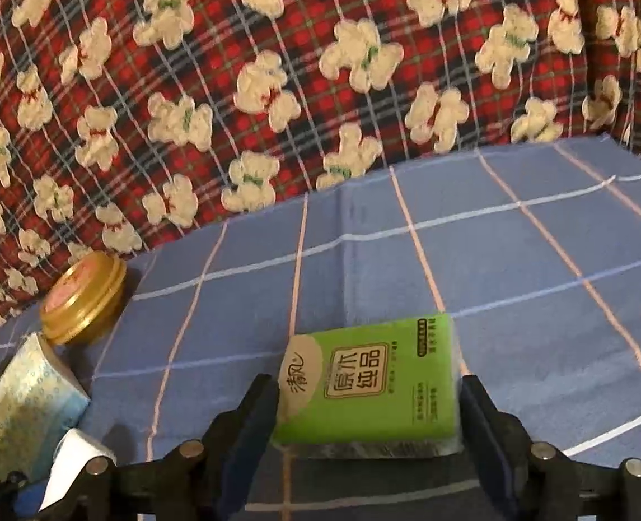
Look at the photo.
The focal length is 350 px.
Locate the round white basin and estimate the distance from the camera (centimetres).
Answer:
I can't spot any round white basin.
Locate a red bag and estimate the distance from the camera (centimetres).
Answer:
I don't see the red bag anywhere in the frame.
Looking at this photo, what's the depth of the blue checked cloth at [557, 298] in centimetres? Tell me briefly.
Answer:
15.4 cm.
